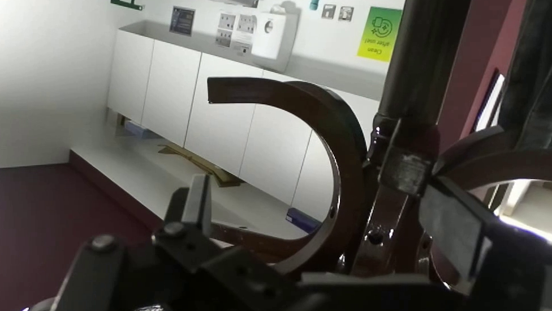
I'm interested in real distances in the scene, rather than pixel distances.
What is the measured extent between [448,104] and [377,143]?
1386 mm

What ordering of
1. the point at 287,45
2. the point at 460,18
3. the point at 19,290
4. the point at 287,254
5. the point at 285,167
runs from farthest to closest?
the point at 287,45
the point at 285,167
the point at 19,290
the point at 287,254
the point at 460,18

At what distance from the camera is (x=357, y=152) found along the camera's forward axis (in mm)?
266

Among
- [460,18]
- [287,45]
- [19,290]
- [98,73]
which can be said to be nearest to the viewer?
[460,18]

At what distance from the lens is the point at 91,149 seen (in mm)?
3398

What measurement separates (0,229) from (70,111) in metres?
1.32

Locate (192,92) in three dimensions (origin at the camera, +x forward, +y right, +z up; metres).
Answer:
(2.793, -0.617, 0.467)

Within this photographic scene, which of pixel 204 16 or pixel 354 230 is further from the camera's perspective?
pixel 204 16

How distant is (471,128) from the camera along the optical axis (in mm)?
1581

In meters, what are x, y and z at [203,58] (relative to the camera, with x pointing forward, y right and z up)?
(2.712, -0.522, 0.693)

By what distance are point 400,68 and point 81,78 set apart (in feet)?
11.55

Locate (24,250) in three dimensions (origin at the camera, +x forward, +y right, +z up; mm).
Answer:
(2143, -1459, -554)

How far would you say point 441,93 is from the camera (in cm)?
26.5

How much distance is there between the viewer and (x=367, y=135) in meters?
2.07

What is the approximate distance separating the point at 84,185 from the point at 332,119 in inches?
127.94

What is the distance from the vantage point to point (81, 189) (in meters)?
2.99

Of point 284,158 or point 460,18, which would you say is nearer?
point 460,18

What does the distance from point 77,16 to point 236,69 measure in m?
1.58

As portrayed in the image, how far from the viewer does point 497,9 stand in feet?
4.61

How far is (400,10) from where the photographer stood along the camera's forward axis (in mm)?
2187

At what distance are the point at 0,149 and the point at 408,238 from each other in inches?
140.95

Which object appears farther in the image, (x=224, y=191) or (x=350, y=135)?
(x=224, y=191)

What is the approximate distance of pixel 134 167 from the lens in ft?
10.48
